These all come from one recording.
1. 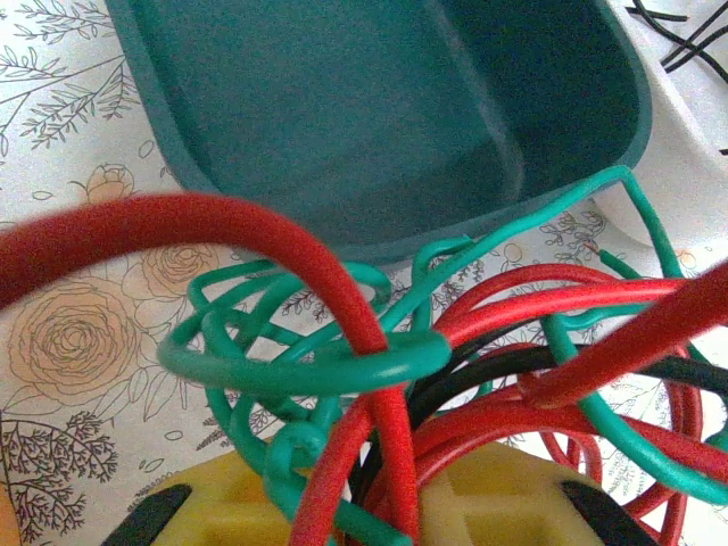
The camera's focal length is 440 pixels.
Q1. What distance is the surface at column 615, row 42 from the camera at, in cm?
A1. around 15.7cm

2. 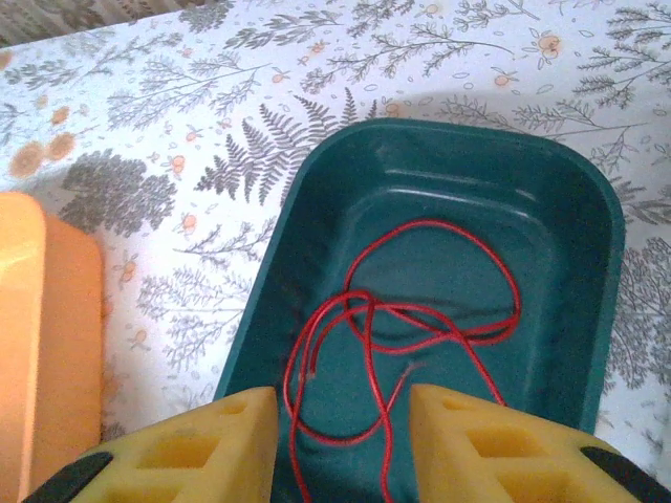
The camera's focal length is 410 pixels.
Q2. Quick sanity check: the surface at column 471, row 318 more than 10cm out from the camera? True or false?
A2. true

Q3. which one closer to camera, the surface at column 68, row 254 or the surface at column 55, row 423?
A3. the surface at column 55, row 423

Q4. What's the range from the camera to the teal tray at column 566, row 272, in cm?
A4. around 22.5cm

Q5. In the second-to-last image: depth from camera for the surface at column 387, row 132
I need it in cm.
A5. around 19.7cm

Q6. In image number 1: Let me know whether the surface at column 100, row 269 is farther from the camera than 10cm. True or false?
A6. true

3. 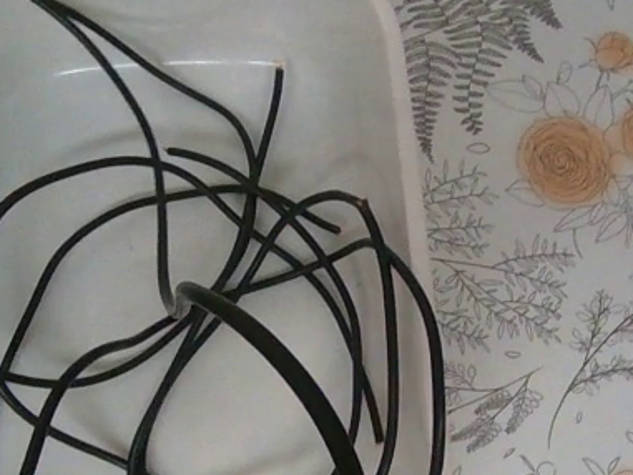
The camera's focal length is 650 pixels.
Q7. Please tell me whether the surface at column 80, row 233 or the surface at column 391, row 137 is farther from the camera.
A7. the surface at column 80, row 233

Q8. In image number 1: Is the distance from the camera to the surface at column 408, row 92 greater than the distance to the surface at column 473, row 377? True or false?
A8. true

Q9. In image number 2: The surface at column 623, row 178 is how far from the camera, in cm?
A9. around 24.6cm

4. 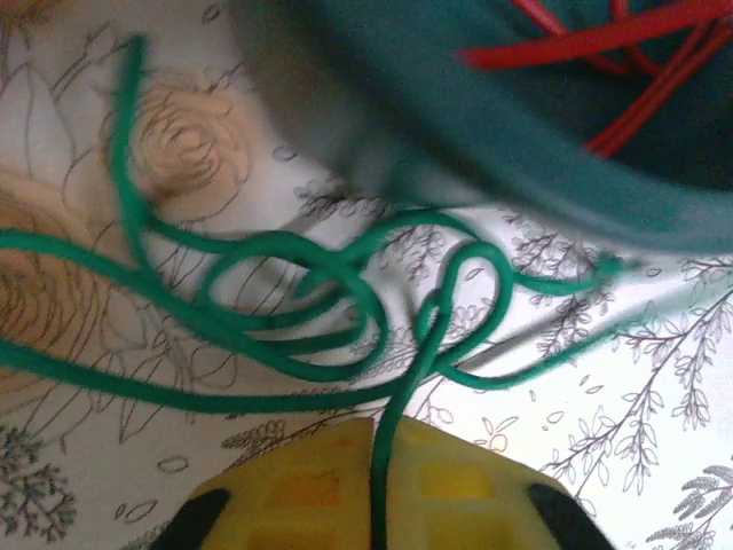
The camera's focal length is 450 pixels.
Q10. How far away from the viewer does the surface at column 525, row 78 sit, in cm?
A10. around 10.4cm

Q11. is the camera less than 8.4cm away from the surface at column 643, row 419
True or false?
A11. false

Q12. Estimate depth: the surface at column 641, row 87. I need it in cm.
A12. around 11.2cm

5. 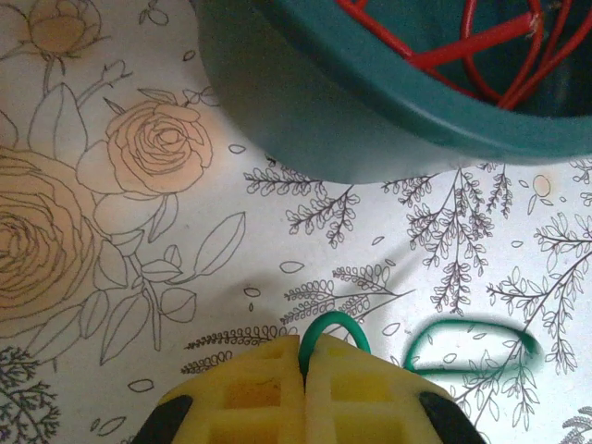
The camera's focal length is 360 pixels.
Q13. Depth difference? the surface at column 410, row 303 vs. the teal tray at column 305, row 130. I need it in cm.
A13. around 4.6cm

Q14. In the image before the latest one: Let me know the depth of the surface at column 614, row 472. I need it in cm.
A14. around 12.1cm

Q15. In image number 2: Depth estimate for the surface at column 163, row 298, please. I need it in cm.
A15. around 30.8cm

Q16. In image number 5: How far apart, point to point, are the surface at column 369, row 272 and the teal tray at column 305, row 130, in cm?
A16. around 5.8cm

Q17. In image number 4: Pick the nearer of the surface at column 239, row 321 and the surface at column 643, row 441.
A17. the surface at column 239, row 321

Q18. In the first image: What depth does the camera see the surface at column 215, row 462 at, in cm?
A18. around 7.1cm

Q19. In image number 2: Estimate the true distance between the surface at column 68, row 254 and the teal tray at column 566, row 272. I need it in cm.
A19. around 32.4cm

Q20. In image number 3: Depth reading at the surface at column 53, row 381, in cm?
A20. around 22.7cm

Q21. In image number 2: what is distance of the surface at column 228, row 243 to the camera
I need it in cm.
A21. around 30.7cm

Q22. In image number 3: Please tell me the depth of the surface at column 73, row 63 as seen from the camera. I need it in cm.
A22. around 25.9cm

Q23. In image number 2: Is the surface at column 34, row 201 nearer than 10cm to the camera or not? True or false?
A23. false

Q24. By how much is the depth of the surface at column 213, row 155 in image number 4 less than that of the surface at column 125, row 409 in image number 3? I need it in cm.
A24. 14.1cm

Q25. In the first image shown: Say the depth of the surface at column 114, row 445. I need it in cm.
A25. around 14.0cm

